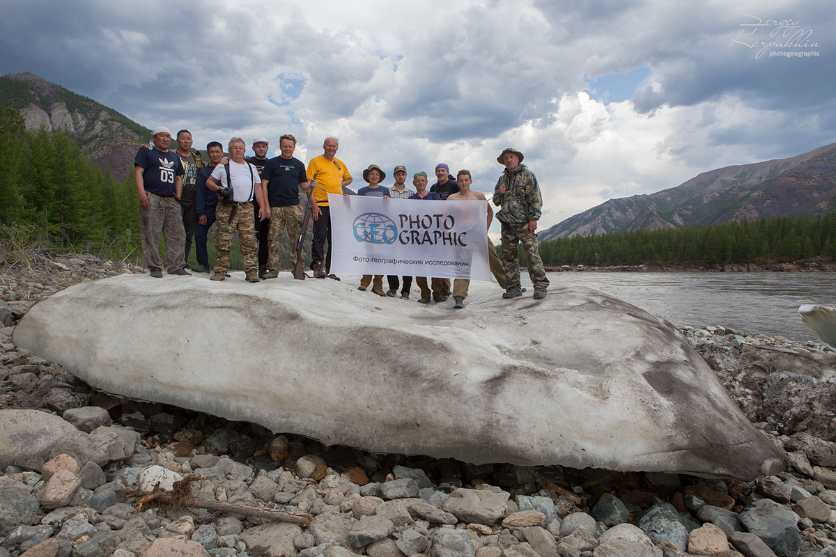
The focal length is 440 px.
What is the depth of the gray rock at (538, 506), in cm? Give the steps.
Opposite edges: (514, 497), (557, 516)
Real size: about 36.6 cm
Size in pixels = sqrt((557 - 514)^2 + (516 - 497)^2) = 47 px
Distance = focal length * real size / size in pixels = 440 * 36.6 / 47 = 342.6 cm
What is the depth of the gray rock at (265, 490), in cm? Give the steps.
Opposite edges: (253, 481), (274, 496)
Real size: about 21.0 cm
Size in pixels = sqrt((274 - 253)^2 + (496 - 481)^2) = 26 px
Distance = focal length * real size / size in pixels = 440 * 21.0 / 26 = 355.4 cm
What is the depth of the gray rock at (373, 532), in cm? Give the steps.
Opposite edges: (347, 541), (393, 522)
Real size: about 32.8 cm
Size in pixels = sqrt((393 - 347)^2 + (541 - 522)^2) = 50 px
Distance = focal length * real size / size in pixels = 440 * 32.8 / 50 = 288.6 cm
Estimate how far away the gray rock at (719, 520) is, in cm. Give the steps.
Opposite edges: (701, 506), (743, 531)
Real size: about 38.0 cm
Size in pixels = sqrt((743 - 701)^2 + (531 - 506)^2) = 49 px
Distance = focal length * real size / size in pixels = 440 * 38.0 / 49 = 341.2 cm
